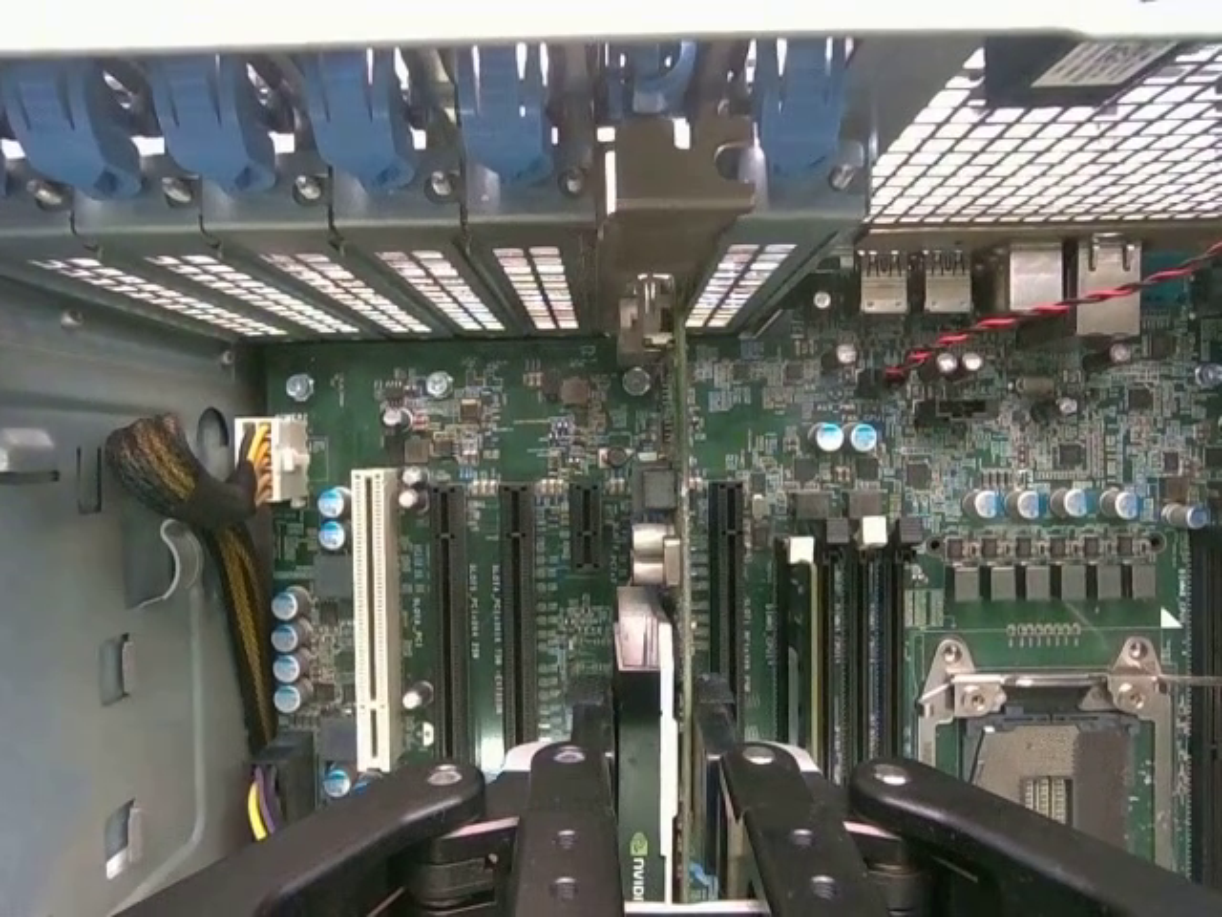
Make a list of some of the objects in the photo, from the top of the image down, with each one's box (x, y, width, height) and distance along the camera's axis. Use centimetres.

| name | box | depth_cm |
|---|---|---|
| blue plastic clip | [752, 40, 94, 138] | 10.0 |
| blue plastic clip | [613, 42, 84, 76] | 10.4 |
| blue plastic clip | [454, 46, 100, 137] | 10.1 |
| blue plastic clip | [298, 50, 118, 143] | 9.8 |
| blue plastic clip | [149, 55, 128, 140] | 9.9 |
| blue plastic clip | [0, 61, 141, 140] | 9.9 |
| green motherboard | [265, 283, 957, 588] | 21.9 |
| blue silver capacitor | [848, 422, 30, 31] | 21.5 |
| blue silver capacitor | [808, 422, 38, 31] | 21.4 |
| white PCI slot | [351, 468, 52, 304] | 21.1 |
| black PCIe slot | [706, 481, 39, 222] | 21.8 |
| black PCIe slot | [498, 483, 40, 262] | 21.6 |
| black RAM slot | [569, 483, 34, 88] | 21.5 |
| black PCIe slot | [430, 485, 44, 275] | 21.8 |
| blue silver capacitor | [317, 487, 34, 33] | 21.4 |
| blue silver capacitor | [319, 520, 29, 32] | 21.4 |
| black RAM slot | [1190, 529, 32, 359] | 21.6 |
| blue silver capacitor | [271, 585, 42, 36] | 21.4 |
| blue silver capacitor | [273, 680, 40, 34] | 21.4 |
| blue silver capacitor | [321, 764, 32, 35] | 21.6 |

